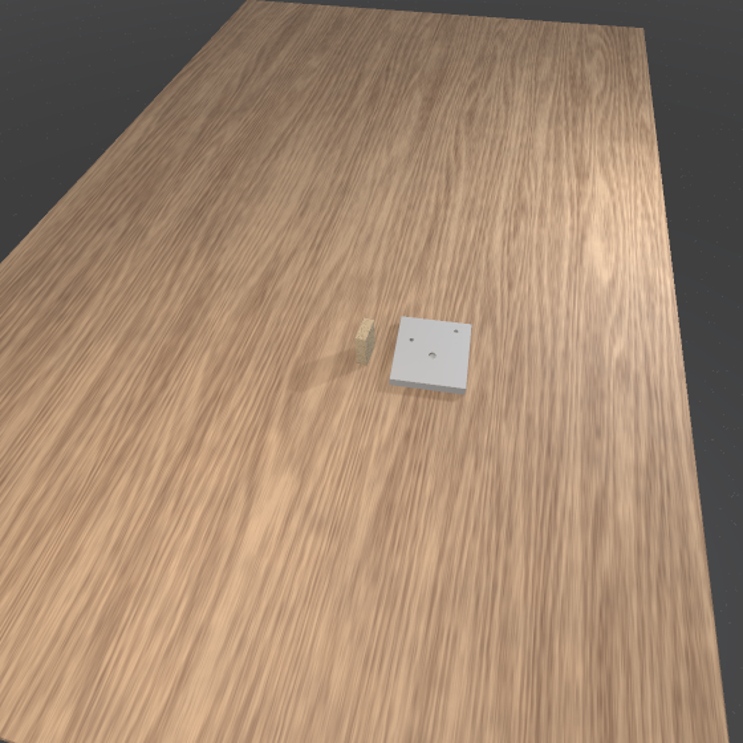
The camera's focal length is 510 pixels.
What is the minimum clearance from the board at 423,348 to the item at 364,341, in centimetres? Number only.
3.1
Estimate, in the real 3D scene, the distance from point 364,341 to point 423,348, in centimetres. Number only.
9.5
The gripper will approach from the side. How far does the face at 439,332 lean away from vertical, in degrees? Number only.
90
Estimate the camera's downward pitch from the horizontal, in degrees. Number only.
55
